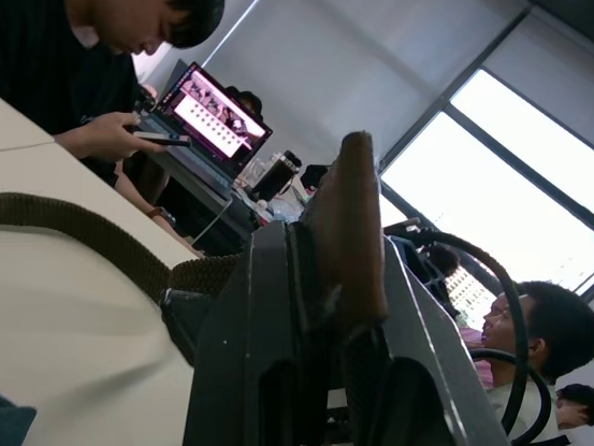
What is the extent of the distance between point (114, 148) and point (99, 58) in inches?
9.07

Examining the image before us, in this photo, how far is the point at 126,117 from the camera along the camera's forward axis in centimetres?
79.0

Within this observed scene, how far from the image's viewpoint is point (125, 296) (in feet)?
1.319

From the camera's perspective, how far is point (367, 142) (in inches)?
2.63

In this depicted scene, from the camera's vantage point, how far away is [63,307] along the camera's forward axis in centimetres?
33.2

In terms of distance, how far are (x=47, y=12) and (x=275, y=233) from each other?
0.896 metres

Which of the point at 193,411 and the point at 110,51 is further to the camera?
the point at 110,51

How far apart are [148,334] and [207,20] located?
2.215 ft

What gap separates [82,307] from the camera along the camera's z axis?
0.347 m

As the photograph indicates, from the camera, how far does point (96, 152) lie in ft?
2.455

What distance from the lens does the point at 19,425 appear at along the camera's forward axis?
0.723ft

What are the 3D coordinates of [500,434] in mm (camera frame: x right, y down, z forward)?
(30, 31, 62)

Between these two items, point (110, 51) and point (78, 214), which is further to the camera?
point (110, 51)

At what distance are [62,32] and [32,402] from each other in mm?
768

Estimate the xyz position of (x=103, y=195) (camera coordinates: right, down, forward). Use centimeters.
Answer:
(-26.9, -3.9, 57.6)

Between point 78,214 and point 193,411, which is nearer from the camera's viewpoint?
point 193,411

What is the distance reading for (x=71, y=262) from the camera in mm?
383

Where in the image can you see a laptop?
(204,116)
